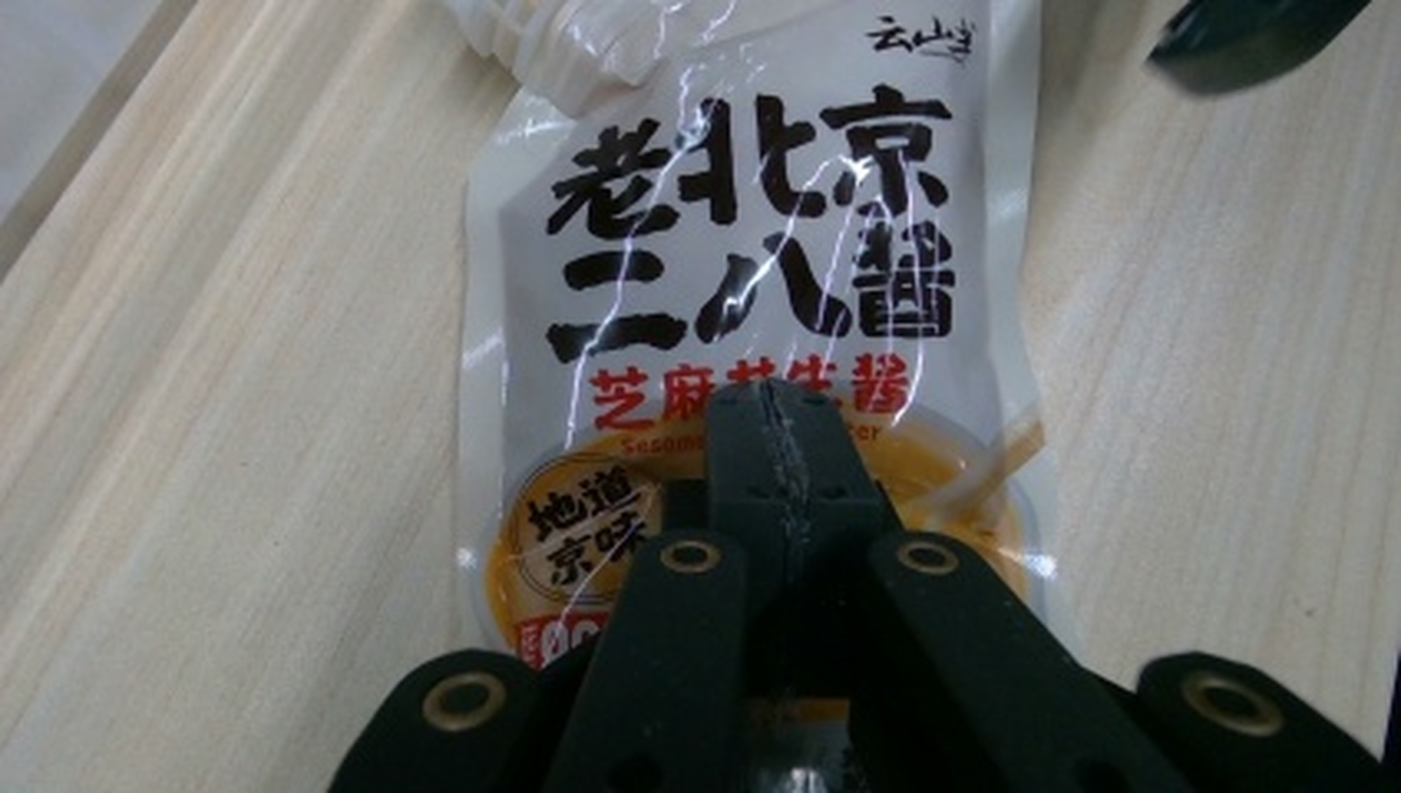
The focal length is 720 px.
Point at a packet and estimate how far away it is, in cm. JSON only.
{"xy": [751, 226], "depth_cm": 9.7}
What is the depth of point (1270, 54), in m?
0.07
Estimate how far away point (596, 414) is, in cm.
9.8
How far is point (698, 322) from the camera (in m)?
0.10
